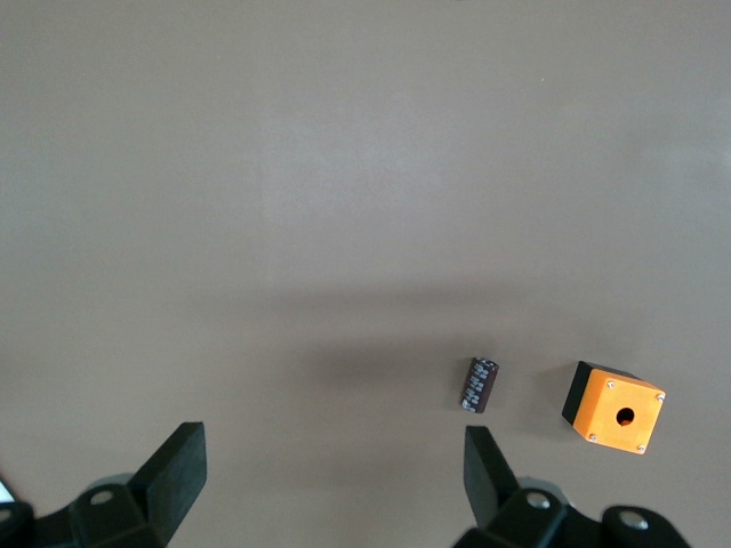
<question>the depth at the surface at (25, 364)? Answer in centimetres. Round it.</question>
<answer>Approximately 54 cm.</answer>
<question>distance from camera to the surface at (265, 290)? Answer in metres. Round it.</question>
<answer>Approximately 0.53 m.</answer>
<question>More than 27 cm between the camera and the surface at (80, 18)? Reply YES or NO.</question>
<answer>YES.</answer>
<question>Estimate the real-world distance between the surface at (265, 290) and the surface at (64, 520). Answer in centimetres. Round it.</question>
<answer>Approximately 43 cm.</answer>
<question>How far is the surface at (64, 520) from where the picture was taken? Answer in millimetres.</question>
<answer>Approximately 104 mm.</answer>
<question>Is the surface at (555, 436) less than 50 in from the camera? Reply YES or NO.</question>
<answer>YES.</answer>
